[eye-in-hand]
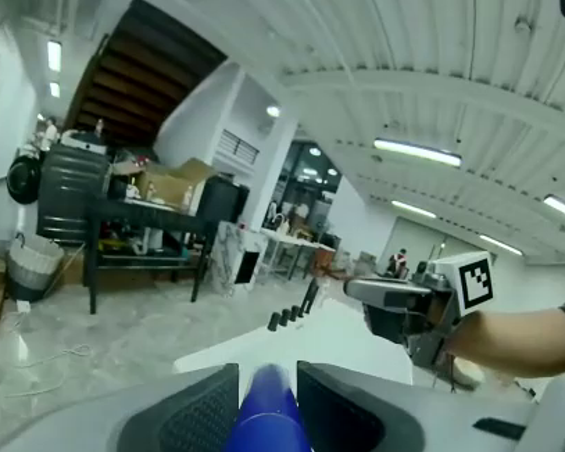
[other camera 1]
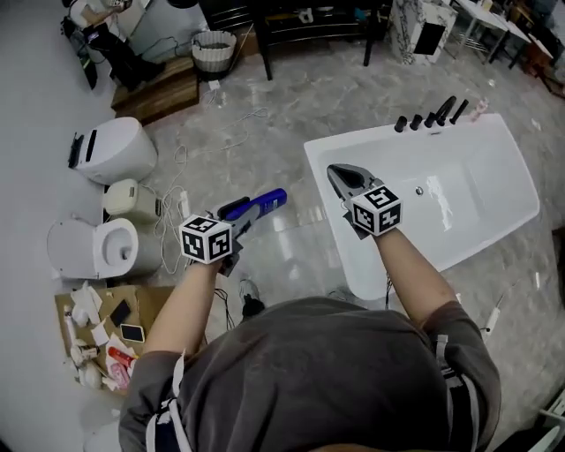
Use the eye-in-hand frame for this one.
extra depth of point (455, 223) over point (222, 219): 7.0ft
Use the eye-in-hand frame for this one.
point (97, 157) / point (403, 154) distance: 13.6ft
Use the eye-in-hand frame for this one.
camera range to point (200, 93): 8.9ft
